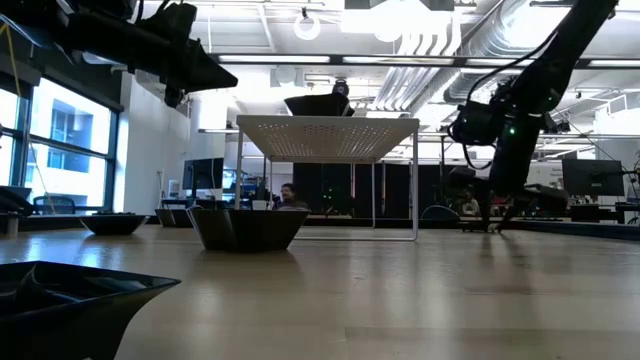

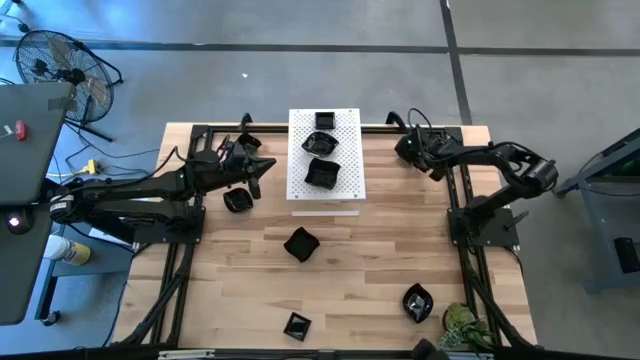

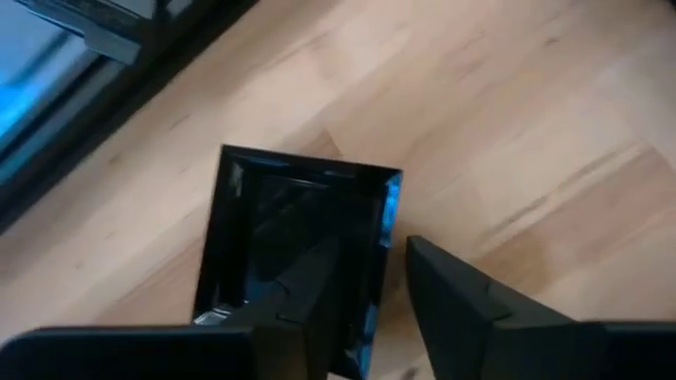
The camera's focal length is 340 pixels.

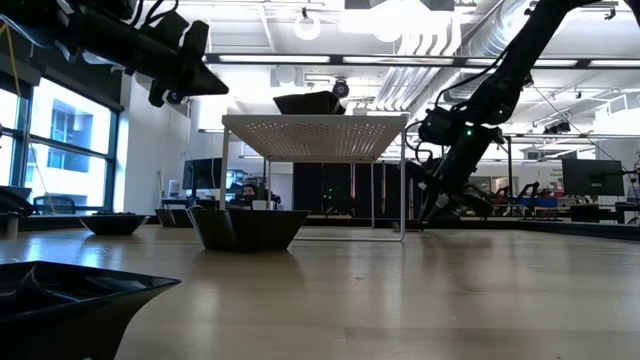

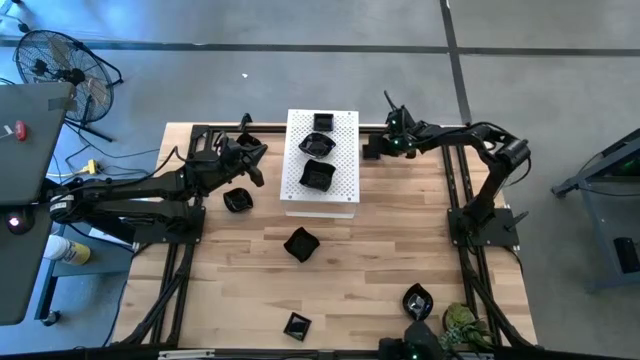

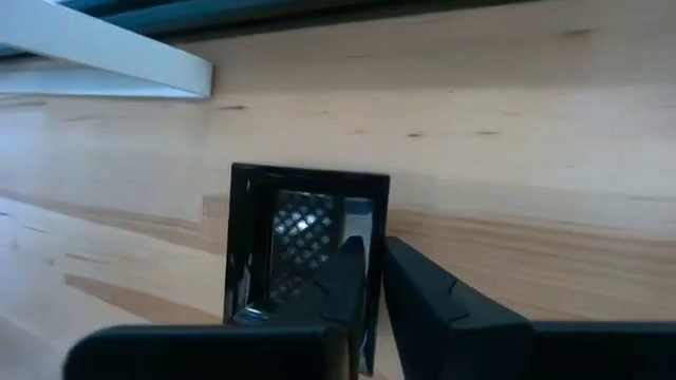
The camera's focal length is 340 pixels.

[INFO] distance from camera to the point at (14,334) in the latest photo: 244 mm.
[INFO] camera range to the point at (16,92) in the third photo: 146 mm.
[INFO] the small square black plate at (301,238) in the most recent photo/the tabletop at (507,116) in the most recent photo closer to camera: The tabletop.
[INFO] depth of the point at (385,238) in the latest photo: 104 mm.
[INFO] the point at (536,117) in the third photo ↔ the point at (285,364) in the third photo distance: 100 mm.
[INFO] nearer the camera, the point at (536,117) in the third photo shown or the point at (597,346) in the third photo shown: The point at (597,346) in the third photo shown.
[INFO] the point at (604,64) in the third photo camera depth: 100 mm.
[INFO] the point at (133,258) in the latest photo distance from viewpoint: 184 mm.
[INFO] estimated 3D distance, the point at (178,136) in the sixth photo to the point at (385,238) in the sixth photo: 120 mm.
